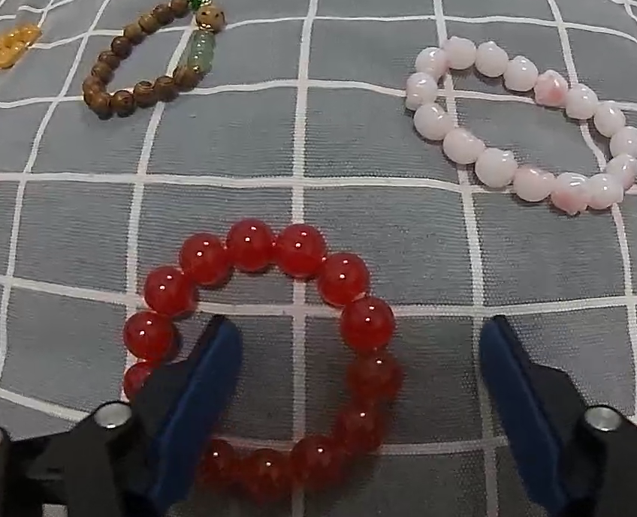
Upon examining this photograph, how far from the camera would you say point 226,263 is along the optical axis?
12.4 centimetres

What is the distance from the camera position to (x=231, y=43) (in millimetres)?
156

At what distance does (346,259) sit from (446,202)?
0.114ft

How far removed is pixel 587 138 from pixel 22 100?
0.218 metres

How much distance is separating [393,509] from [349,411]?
1.13 inches

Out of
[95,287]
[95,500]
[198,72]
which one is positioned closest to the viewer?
[95,500]

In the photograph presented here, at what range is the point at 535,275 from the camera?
0.392ft

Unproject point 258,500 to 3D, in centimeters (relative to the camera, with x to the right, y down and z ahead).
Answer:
(-1.7, 6.2, 10.7)

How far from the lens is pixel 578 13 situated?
0.153 meters

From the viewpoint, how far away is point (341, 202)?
0.426 ft

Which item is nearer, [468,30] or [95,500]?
[95,500]

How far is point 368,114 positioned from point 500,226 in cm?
5.4

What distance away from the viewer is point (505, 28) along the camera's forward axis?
151 millimetres

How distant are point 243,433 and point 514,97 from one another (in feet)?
0.442

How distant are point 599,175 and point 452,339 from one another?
0.068m

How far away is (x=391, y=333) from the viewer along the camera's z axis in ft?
0.372

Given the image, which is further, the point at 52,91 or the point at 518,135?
the point at 52,91

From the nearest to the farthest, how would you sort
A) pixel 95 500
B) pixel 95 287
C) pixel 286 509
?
pixel 95 500
pixel 286 509
pixel 95 287

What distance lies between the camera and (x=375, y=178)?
0.433 feet

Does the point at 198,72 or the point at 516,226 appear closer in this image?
the point at 516,226

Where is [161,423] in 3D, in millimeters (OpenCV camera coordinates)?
(-29, 30, 77)

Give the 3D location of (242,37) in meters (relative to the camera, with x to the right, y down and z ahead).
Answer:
(-0.030, -0.081, 0.157)

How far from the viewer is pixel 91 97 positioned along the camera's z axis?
0.145 metres
